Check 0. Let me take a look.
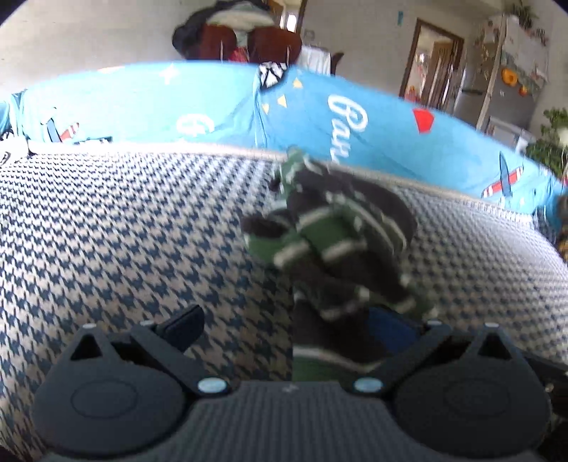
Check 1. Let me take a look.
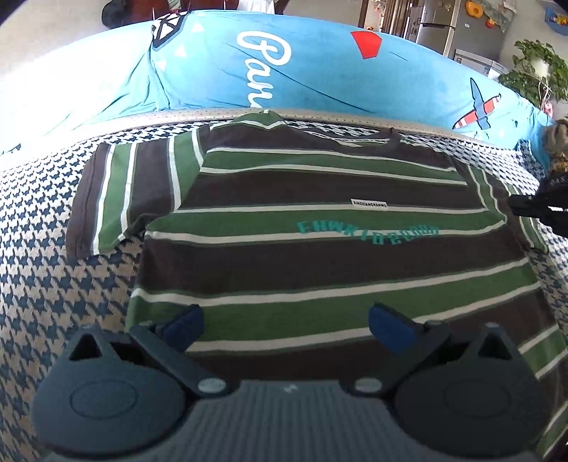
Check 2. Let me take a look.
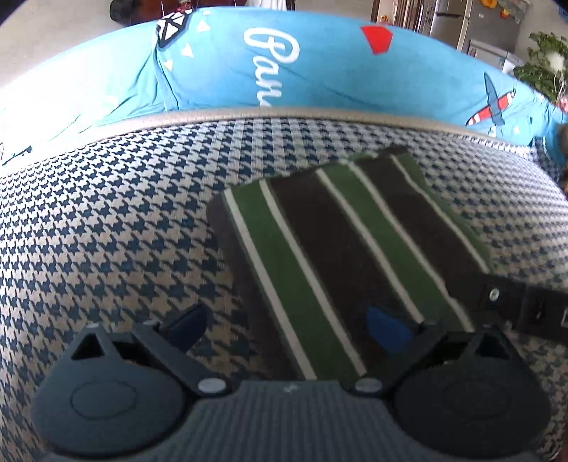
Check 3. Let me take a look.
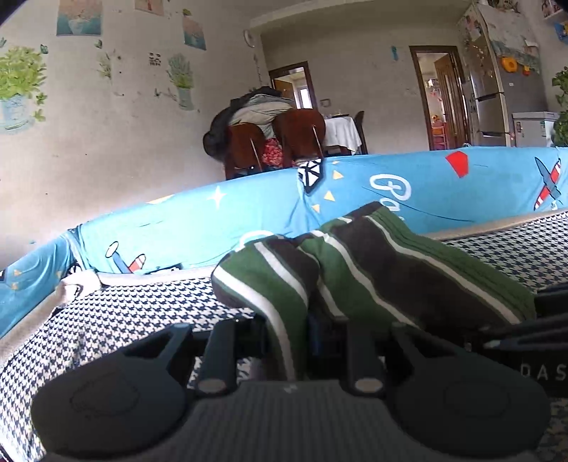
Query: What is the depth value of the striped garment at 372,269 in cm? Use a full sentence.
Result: From the lens, the striped garment at 372,269 is about 17.7cm away.
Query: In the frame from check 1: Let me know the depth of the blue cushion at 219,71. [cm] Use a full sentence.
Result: The blue cushion at 219,71 lies at roughly 32.2cm from the camera.
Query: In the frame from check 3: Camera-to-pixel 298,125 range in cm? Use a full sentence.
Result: Relative to the camera, pixel 298,125 sits at a depth of 163.8cm.
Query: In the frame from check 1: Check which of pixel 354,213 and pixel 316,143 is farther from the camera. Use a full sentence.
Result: Of pixel 354,213 and pixel 316,143, the more remote from the camera is pixel 316,143.
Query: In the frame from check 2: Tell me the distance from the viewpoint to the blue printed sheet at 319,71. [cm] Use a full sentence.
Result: From where the picture was taken, the blue printed sheet at 319,71 is about 34.1cm away.
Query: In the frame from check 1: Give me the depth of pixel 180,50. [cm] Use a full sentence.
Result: Pixel 180,50 is at a depth of 28.9cm.
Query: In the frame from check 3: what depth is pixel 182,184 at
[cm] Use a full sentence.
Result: The distance from the camera to pixel 182,184 is 155.6cm.
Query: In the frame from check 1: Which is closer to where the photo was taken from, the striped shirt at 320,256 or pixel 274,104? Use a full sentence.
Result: Looking at the striped shirt at 320,256 and pixel 274,104, what sits nearer the lens is the striped shirt at 320,256.
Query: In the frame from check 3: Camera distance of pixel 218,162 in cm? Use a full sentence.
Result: Pixel 218,162 sits 194.2cm from the camera.
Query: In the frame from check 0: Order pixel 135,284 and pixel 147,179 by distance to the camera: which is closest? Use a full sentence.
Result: Out of pixel 135,284 and pixel 147,179, closest to the camera is pixel 135,284.
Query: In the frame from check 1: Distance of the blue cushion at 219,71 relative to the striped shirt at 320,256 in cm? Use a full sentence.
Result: The segment joining the striped shirt at 320,256 and the blue cushion at 219,71 has a length of 32.0cm.
